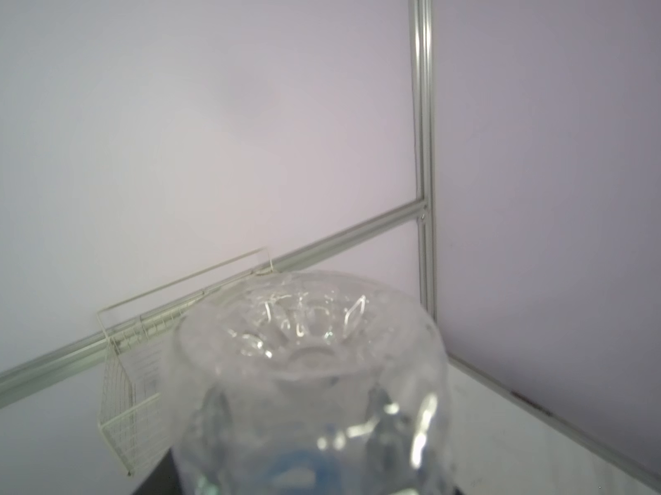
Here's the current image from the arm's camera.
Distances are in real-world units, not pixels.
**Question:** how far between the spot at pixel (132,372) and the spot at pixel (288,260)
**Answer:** 301 millimetres

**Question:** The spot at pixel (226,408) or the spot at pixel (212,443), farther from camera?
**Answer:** the spot at pixel (226,408)

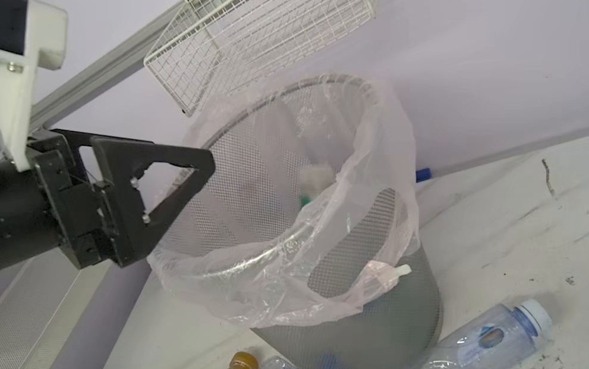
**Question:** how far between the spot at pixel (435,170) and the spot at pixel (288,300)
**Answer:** 486 millimetres

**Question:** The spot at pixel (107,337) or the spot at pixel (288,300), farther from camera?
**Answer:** the spot at pixel (107,337)

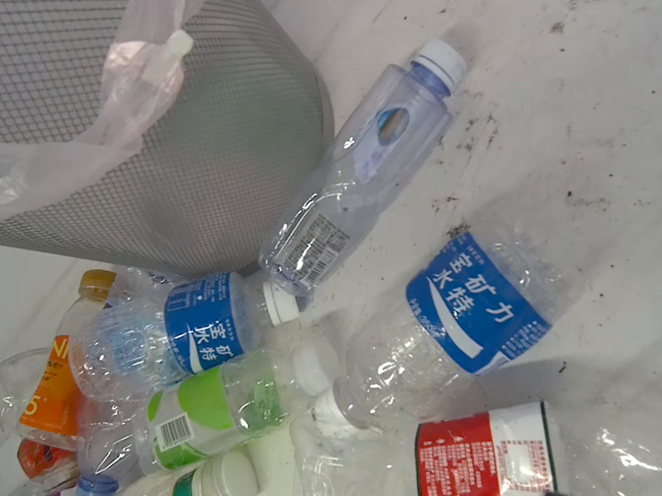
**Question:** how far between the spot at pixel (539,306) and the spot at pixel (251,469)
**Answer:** 238 millimetres

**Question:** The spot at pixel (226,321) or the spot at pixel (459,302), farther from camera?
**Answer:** the spot at pixel (226,321)

